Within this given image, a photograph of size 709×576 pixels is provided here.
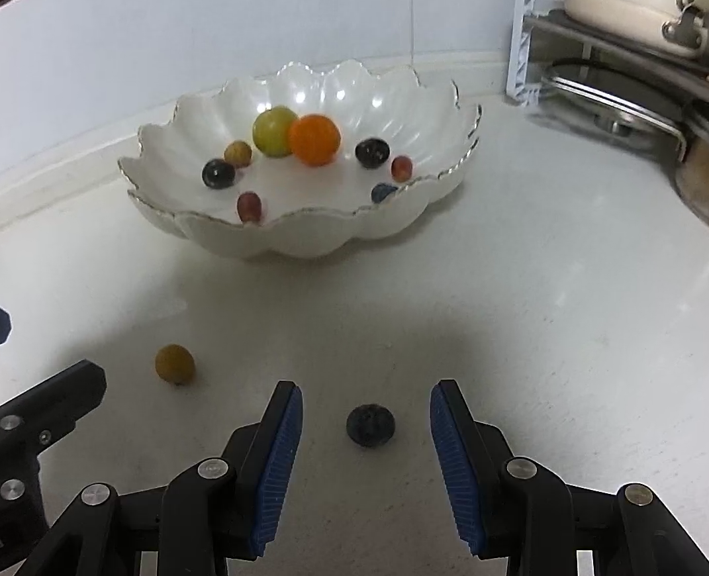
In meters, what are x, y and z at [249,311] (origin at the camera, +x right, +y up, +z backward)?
(-0.066, -0.015, -0.252)

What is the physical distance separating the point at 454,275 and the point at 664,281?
0.170 meters

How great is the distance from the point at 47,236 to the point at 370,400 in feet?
1.217

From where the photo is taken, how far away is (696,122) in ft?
0.840

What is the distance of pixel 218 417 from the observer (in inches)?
7.95

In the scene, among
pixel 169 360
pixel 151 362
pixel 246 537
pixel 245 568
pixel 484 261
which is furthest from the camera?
pixel 484 261

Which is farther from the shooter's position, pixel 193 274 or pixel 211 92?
pixel 211 92

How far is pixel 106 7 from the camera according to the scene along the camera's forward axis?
0.281m

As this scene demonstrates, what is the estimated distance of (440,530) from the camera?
0.155 meters

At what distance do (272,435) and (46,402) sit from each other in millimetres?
80

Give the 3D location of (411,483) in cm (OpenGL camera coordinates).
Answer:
(2.6, -9.0, -17.2)

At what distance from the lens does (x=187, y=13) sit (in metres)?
0.323

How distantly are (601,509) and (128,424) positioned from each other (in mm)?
227

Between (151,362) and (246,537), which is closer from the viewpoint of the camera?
(246,537)

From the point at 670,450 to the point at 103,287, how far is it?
39.7 centimetres

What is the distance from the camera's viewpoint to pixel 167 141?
328 millimetres

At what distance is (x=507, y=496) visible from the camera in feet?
0.220

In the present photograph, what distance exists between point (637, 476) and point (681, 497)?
3.3 centimetres

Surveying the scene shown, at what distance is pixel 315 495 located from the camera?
0.562 feet

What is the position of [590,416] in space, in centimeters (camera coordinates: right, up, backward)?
(12.5, -6.9, -18.4)

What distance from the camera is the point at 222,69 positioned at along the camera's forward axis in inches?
15.02

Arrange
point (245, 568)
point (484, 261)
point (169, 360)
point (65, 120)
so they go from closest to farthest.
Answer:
point (245, 568), point (169, 360), point (484, 261), point (65, 120)

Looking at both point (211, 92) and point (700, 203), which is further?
point (211, 92)
